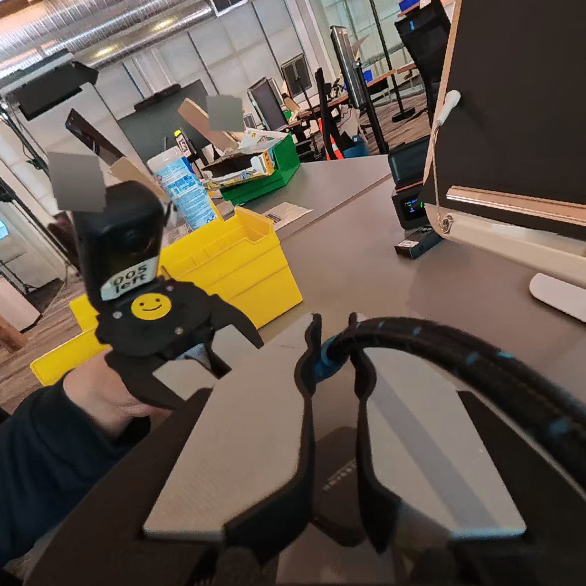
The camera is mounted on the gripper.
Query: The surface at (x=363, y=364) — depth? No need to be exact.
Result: roughly 10cm
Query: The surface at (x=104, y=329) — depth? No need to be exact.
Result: roughly 26cm
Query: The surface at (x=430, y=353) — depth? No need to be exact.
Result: roughly 7cm
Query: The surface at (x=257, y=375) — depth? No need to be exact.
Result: roughly 10cm
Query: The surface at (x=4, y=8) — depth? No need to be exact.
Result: roughly 554cm
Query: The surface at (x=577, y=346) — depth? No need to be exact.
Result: roughly 23cm
